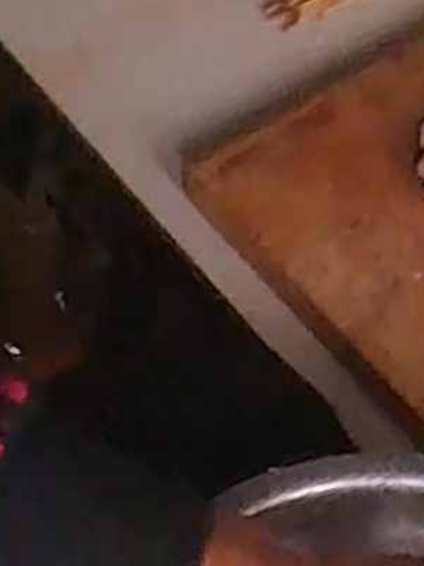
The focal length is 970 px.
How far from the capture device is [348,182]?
0.46m

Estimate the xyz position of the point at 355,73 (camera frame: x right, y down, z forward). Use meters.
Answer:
(0.075, -0.109, 0.513)

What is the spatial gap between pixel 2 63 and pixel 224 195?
35.1 centimetres

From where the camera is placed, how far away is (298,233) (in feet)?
1.45

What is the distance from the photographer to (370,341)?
1.355 ft

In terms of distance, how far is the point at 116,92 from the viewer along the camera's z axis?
52.0cm

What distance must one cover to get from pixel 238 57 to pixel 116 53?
0.221ft

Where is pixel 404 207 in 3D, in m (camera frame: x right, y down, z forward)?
(0.090, -0.035, 0.454)

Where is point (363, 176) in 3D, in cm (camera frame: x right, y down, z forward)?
(7.2, -5.0, 46.4)

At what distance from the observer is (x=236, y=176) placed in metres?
0.46

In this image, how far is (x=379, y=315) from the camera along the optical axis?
1.372ft

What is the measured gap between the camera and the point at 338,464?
0.34 metres

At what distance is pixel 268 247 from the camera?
0.44 m

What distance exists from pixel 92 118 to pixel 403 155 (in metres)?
0.16

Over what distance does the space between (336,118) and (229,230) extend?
0.09 metres

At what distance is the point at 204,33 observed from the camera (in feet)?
1.78

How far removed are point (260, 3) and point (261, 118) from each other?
94 mm
